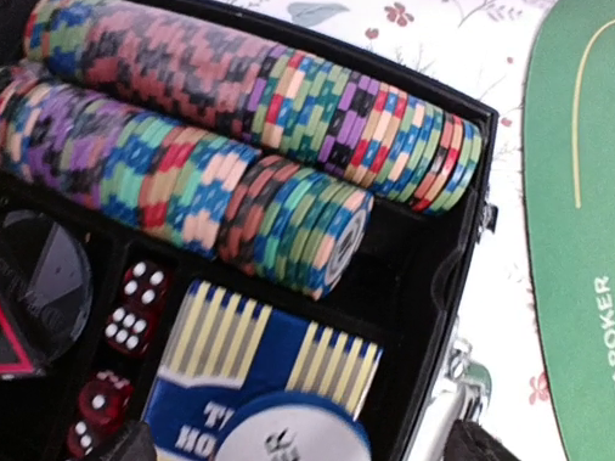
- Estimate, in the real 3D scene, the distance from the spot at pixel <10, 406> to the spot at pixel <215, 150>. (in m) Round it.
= 0.12
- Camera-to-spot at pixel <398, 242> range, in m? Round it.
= 0.15
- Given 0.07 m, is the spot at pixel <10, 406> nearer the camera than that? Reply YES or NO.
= NO.
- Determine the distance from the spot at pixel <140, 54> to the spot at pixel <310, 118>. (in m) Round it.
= 0.06
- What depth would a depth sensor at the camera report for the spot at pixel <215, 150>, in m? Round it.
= 0.12
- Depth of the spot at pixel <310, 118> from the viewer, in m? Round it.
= 0.13
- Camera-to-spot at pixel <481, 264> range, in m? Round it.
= 0.17
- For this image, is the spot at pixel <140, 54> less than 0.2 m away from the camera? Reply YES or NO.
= YES.
